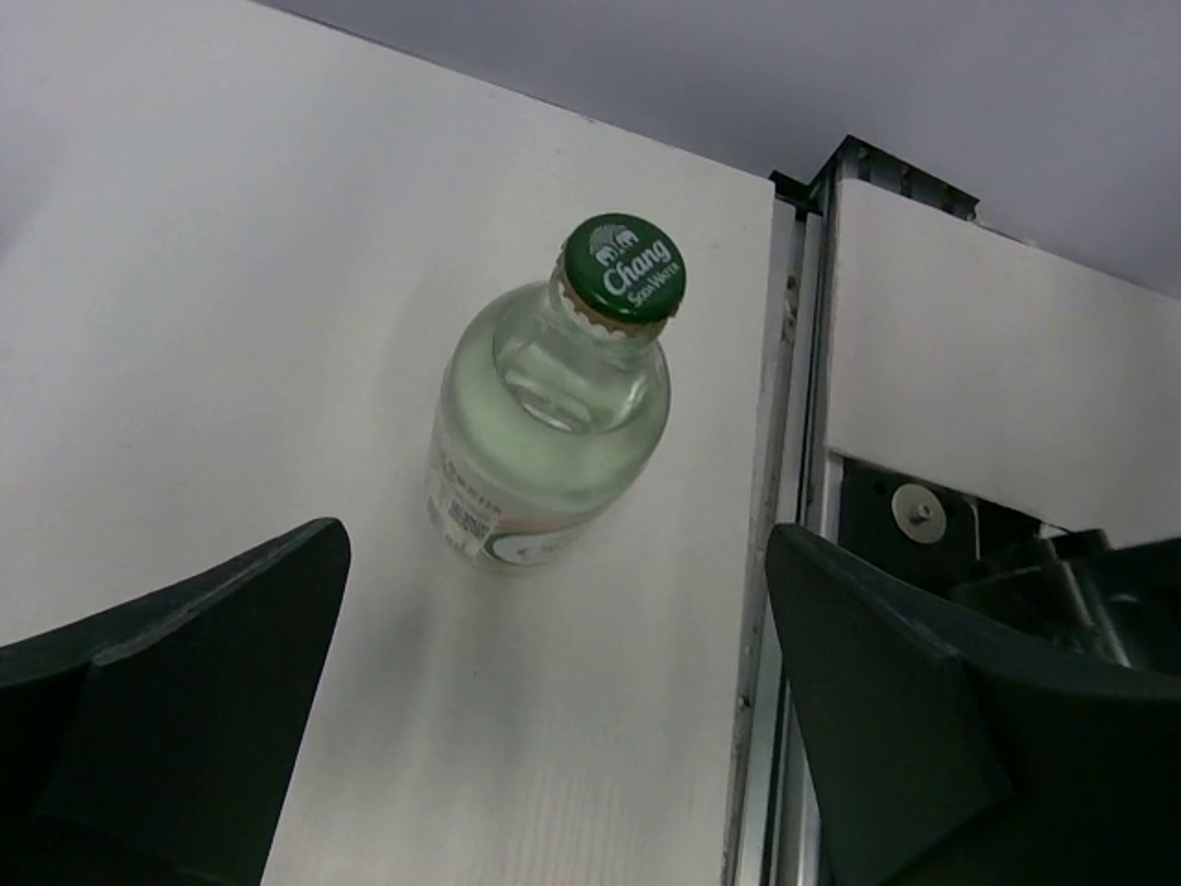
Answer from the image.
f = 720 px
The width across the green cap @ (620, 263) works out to 3 centimeters.
